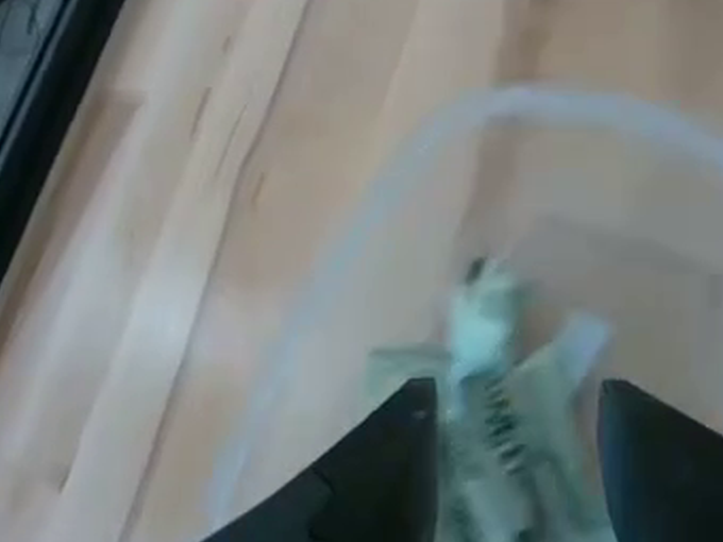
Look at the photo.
<question>Work out whether the spot at (498, 487) or the spot at (687, 43) is the more distant one.</question>
<answer>The spot at (687, 43).</answer>
<question>For this image, determine the depth of the spot at (188, 86). No need to be exact.</question>
<answer>Approximately 30 centimetres.</answer>
<question>depth from camera for the spot at (305, 447)
No need to be exact.</question>
<answer>Approximately 21 centimetres.</answer>
